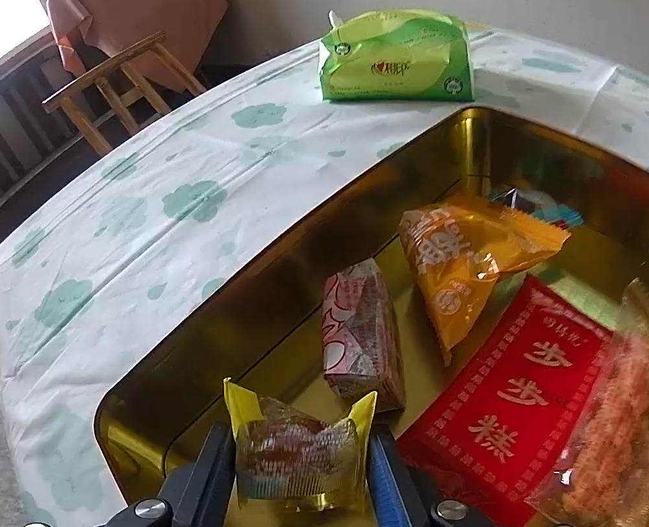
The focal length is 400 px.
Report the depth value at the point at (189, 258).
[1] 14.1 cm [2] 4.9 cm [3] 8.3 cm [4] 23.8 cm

[4] 23.8 cm

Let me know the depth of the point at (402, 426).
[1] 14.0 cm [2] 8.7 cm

[1] 14.0 cm

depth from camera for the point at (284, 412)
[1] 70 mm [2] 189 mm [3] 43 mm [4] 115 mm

[4] 115 mm

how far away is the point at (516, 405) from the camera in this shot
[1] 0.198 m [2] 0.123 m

[2] 0.123 m

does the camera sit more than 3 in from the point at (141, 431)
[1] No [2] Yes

[2] Yes

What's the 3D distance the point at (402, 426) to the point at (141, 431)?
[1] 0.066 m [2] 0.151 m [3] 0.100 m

[3] 0.100 m

